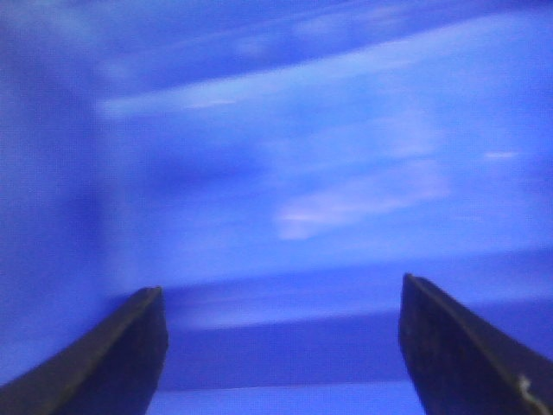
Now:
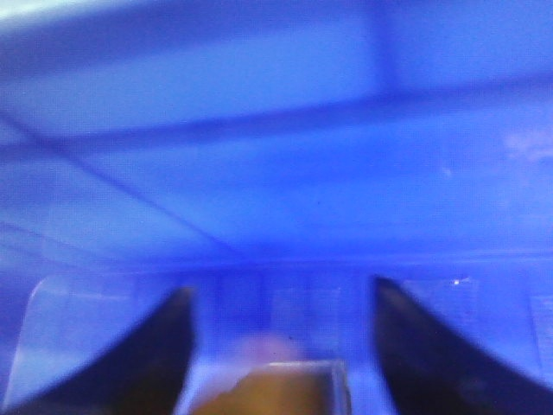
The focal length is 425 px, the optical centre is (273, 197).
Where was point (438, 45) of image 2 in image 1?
out of view
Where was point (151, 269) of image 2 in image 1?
[180, 46]
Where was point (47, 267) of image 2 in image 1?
[120, 52]
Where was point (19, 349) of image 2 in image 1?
[111, 100]
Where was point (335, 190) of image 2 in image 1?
out of view
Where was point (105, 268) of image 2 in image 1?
[153, 50]
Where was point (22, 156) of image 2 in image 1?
out of view
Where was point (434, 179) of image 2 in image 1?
out of view
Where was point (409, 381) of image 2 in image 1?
on the gripper
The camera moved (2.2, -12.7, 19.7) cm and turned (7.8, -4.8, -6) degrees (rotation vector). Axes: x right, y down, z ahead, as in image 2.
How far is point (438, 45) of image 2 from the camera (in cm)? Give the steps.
In image 1: out of view, so can't triangulate
Depth: about 6.3 cm
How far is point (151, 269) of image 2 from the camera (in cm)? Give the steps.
In image 1: (180, 46)
Lens distortion: small
With the camera's turn undone = (180, 46) rotated by (-7.8, 4.8, 6) degrees = (232, 103)
Disparity in y = 103 - 269 = -166 px
Pixels from centre = 103 - 197 = -94 px
Depth = (focal length * move down - pixels from centre * move ahead) / disparity = (425 * (-12.7) - (-94) * 19.7) / (-166) = (-5397.5 - (-1851.8)) / (-166) = -3545.7 / (-166) = 21.4 cm
